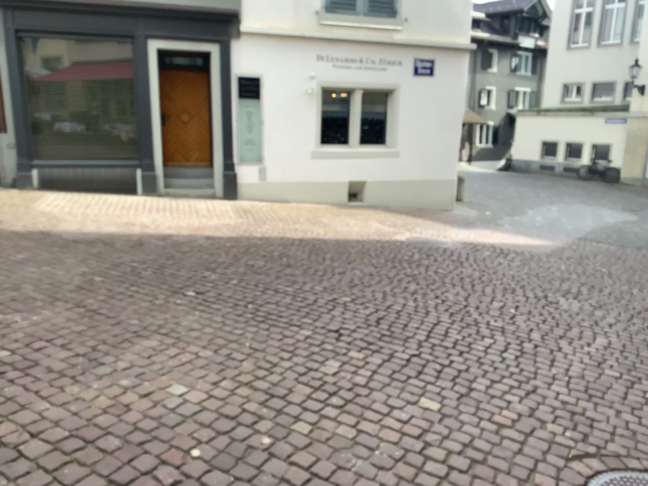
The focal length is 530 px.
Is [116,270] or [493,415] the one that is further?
[116,270]

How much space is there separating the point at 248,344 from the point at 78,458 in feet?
4.72

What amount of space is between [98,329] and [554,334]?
11.4ft

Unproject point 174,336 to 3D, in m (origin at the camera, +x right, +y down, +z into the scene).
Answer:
(-0.93, 0.61, 3.44)

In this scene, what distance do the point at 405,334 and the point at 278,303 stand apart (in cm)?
106

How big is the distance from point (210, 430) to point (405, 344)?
176 centimetres

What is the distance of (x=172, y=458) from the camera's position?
2.18 metres

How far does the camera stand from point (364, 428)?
2.59 metres

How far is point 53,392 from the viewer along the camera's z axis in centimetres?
256

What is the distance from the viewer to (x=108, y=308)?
386cm

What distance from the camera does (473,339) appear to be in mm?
4039

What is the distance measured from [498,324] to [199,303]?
2476 millimetres

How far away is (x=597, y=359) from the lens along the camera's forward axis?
383 cm

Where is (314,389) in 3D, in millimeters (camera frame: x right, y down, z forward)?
(-26, 805, 2914)

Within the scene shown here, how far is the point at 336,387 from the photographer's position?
297cm

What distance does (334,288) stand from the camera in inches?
195

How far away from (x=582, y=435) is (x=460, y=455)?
2.51 ft

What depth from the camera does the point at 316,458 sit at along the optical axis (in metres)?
2.29

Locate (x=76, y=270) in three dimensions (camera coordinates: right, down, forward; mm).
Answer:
(-2216, 252, 4844)
